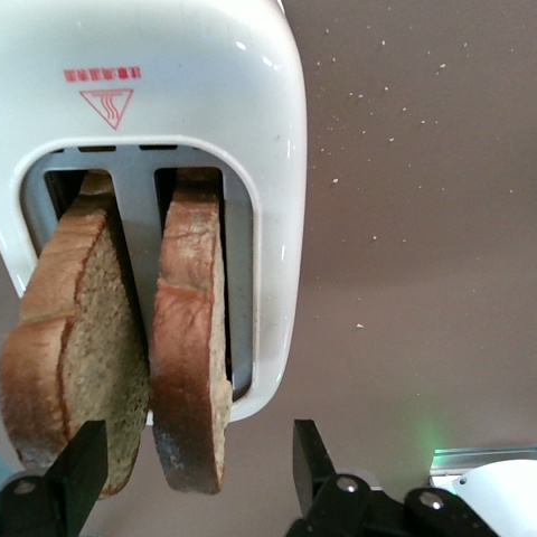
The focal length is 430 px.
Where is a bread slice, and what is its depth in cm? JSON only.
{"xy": [191, 337], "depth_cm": 12.7}
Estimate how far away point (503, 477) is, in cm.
52.6
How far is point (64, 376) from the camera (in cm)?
13.4
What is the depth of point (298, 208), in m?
0.169
